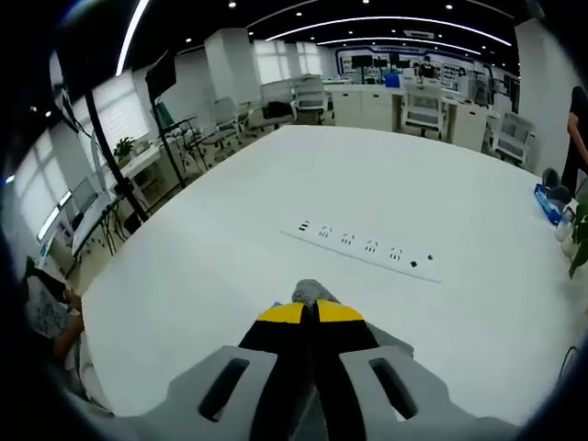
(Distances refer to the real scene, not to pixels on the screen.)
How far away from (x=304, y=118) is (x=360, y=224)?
114.47 inches

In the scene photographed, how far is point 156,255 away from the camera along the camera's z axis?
1.174 feet

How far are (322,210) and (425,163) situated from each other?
353 mm

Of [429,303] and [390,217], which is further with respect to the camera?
[390,217]

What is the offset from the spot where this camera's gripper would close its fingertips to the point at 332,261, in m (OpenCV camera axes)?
(0.032, 0.015, 0.166)

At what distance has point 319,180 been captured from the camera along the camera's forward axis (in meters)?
0.476

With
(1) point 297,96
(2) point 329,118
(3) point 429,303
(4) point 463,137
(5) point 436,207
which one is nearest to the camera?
(3) point 429,303

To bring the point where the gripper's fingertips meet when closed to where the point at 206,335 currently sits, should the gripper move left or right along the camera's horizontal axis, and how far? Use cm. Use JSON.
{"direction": "left", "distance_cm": 15.4}

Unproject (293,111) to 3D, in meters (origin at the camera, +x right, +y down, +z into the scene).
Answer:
(-0.129, -1.269, 2.137)

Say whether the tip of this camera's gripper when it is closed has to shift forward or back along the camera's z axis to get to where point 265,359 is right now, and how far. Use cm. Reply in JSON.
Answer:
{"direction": "back", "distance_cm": 7.3}

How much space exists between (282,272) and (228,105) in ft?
10.611

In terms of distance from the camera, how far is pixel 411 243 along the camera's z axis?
0.288 meters

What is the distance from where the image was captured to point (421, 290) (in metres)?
0.225

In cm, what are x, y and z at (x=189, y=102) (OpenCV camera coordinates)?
(-260.7, -258.6, 332.5)

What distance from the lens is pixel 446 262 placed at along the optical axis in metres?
0.245

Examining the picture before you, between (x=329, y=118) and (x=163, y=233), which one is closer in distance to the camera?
(x=163, y=233)

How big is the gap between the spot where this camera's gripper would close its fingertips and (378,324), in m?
0.141

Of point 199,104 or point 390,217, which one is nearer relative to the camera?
point 390,217

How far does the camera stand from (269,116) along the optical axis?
2.191 meters

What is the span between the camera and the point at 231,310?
250mm

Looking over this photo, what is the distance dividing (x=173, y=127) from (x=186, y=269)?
154.1cm

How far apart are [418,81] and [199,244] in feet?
9.756

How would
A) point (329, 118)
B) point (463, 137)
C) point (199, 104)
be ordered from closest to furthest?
1. point (463, 137)
2. point (329, 118)
3. point (199, 104)

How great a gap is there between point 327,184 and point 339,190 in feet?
0.133

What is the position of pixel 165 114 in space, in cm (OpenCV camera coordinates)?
(-114.7, -84.2, 115.0)

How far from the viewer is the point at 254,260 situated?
319mm

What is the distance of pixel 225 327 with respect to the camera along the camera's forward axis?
22.9 centimetres
